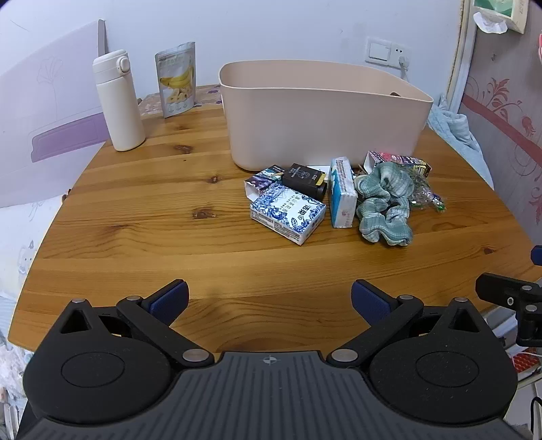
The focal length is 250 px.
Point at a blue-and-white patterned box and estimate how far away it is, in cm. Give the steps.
Location: (287, 211)
Opposite edges: (261, 195), (315, 227)
Span in pixels = √((315 - 261)² + (227 - 195)²) = 63 px
Actual span ≈ 6.6 cm
Depth = focal length × actual span / span in pixels = 250 × 6.6 / 63 = 26.2 cm
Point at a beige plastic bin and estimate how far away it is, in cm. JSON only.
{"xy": [288, 112], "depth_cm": 25.7}
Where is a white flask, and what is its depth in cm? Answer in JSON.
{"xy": [111, 70], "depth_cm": 28.4}
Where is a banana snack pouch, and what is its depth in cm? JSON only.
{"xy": [175, 64], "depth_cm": 42.9}
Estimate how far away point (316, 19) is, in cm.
54.6
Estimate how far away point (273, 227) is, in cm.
25.6
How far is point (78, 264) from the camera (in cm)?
22.2
